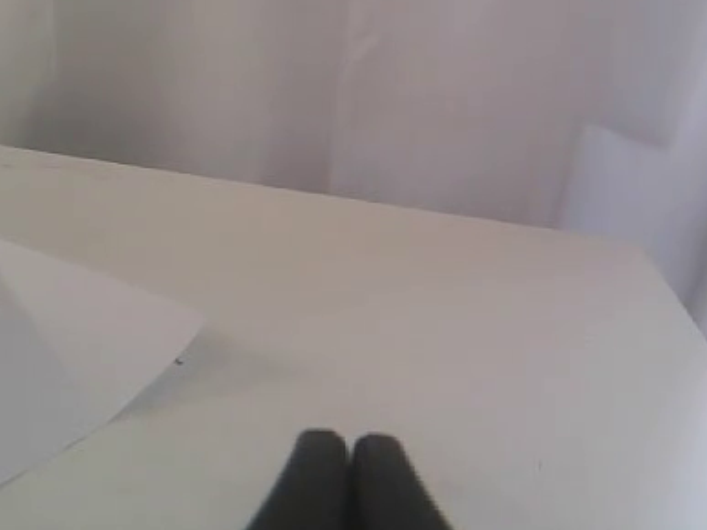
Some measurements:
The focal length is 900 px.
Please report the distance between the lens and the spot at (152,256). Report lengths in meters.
about 0.609 meters
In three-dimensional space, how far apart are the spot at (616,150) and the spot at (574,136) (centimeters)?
about 3.8 centimeters
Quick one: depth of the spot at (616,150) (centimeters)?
about 76.5 centimeters
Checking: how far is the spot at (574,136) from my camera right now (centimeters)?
about 76.2 centimeters
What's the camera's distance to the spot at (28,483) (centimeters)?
about 39.6 centimeters
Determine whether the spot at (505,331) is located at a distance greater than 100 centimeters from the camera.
no
